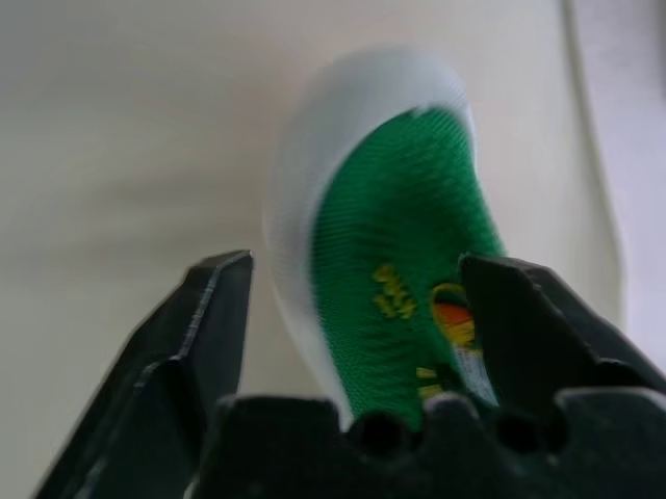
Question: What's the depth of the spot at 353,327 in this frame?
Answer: 11.9 centimeters

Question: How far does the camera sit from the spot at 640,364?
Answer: 6.0 centimeters

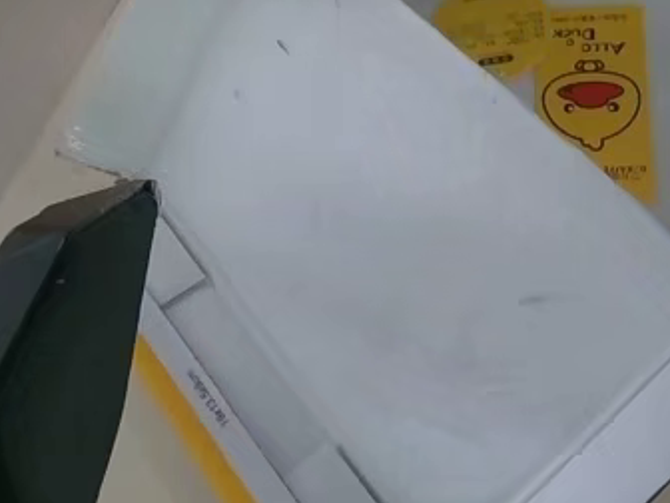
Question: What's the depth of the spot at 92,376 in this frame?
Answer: 8.0 centimeters

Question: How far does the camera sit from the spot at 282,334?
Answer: 22.5 centimeters

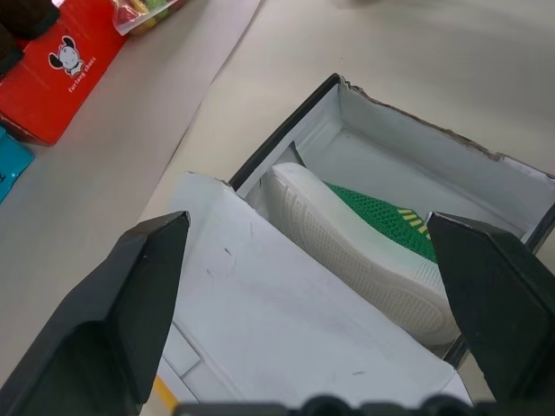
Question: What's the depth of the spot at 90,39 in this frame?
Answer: 43.0 centimeters

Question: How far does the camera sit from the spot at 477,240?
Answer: 7.8 centimeters

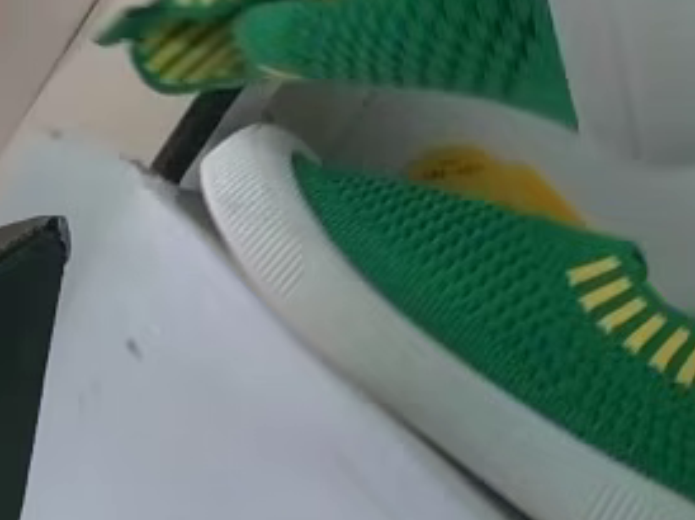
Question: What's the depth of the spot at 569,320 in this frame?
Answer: 17.5 centimeters

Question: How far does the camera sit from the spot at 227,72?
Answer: 18.4 centimeters

